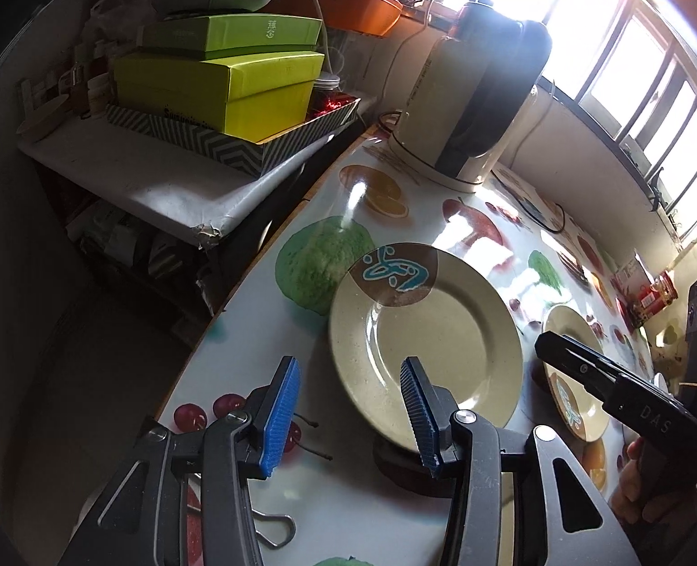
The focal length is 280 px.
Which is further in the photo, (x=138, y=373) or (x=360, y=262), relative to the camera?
(x=138, y=373)

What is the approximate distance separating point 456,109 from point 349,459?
32.3cm

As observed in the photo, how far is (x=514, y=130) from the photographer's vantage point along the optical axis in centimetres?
25.7

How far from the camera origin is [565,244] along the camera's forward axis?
0.371m

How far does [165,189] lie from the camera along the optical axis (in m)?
0.199

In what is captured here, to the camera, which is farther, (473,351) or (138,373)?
(138,373)

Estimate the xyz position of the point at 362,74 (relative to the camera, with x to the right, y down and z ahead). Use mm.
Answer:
(30, -432, 455)

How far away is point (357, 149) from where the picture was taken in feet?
1.006

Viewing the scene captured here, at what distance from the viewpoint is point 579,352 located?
11.7 cm

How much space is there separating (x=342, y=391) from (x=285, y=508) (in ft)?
0.246

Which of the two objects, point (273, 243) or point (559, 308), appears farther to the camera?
point (559, 308)

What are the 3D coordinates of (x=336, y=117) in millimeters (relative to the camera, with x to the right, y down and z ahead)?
(-15, -209, 305)

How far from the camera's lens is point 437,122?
0.865 feet

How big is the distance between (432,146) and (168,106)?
0.301m

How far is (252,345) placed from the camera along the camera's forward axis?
0.150 meters

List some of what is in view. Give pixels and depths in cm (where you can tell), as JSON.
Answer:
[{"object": "side shelf", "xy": [137, 172], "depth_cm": 20.4}, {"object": "wire hook", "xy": [273, 532]}]

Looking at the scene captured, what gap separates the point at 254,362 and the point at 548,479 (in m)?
0.145

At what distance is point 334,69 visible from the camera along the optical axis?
335mm
